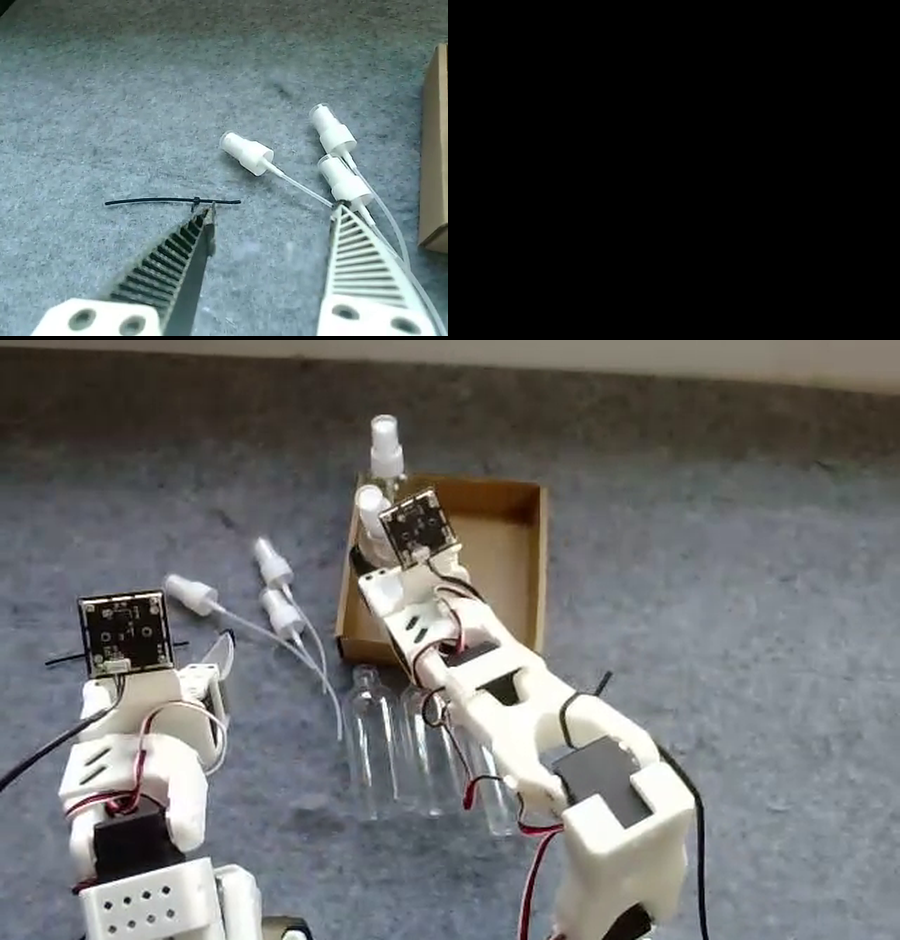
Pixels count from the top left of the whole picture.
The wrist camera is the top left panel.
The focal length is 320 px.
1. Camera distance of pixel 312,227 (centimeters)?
about 22 centimeters
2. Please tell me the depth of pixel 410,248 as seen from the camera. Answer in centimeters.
about 20 centimeters
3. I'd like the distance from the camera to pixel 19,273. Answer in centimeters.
about 24 centimeters
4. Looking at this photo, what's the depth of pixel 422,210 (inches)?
about 8 inches
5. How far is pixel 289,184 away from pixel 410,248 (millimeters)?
about 89 millimeters
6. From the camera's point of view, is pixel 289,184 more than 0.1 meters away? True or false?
true
